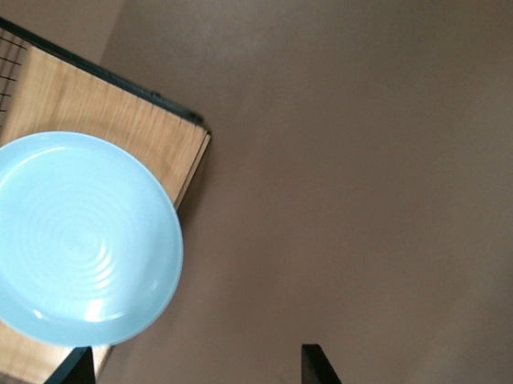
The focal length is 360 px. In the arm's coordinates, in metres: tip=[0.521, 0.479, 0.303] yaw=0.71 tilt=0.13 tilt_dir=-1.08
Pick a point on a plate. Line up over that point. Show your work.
Plate: pixel (68, 234)
Spot straight below the gripper: (216, 211)
Gap right in the image ≈ -0.117 m
Gap up in the image ≈ 0.017 m, after correcting for the viewing angle (in raw pixels, the point is below the landing spot)
Image right, in the arm's axes = (cos(yaw), sin(yaw)) = (cos(0.71), sin(0.71)) = (0.758, 0.652)
Image up, in the arm's axes = (-sin(yaw), cos(yaw)) = (-0.652, 0.758)
Move = gap right × image right + gap up × image up = -0.117 × (0.758, 0.652) + 0.017 × (-0.652, 0.758) = (-0.100, -0.063) m
Goal = tip + move = (0.521, 0.479) + (-0.100, -0.063) = (0.421, 0.416) m
Length of the move = √((-0.100)² + (-0.063)²) = 0.118 m
Lined up before the move (within 0.02 m)? 0.118 ≥ 0.02, so no
